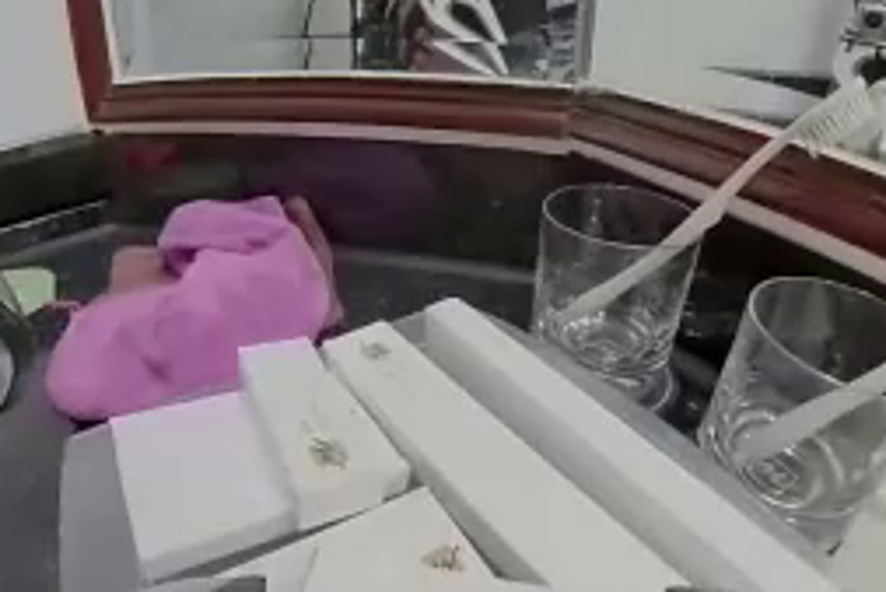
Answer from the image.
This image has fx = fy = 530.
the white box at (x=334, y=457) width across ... 1.2 in.
